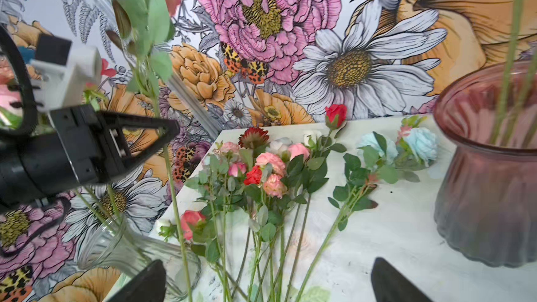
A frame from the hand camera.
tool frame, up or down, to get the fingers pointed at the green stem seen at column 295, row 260 Move down.
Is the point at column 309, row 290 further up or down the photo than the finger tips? The point at column 309, row 290 is further down in the photo.
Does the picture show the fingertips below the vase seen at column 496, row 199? Yes.
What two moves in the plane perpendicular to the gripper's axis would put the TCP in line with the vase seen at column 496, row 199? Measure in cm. Move 21.7 cm to the right and 3.9 cm down.
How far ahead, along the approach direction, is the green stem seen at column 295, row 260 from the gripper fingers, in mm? Still 199 mm.
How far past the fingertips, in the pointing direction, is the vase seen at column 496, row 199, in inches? Approx. 3.7 in.
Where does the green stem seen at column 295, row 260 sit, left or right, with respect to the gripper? That's right.
